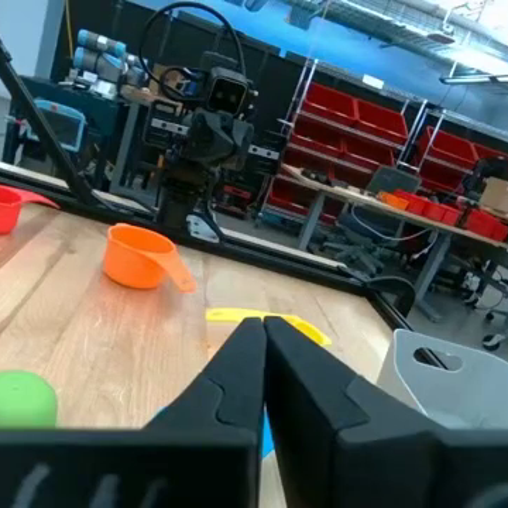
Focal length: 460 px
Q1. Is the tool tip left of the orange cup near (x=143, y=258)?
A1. nope

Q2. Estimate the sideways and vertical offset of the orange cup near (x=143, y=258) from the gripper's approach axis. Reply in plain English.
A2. To center the orange cup near (x=143, y=258) on the tool axis, the gripper moves 9.3 cm left and 12.9 cm down.

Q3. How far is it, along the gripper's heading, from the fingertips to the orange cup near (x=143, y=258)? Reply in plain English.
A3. Along the tool axis, the orange cup near (x=143, y=258) sits beyond the tool tip by 39.1 cm.

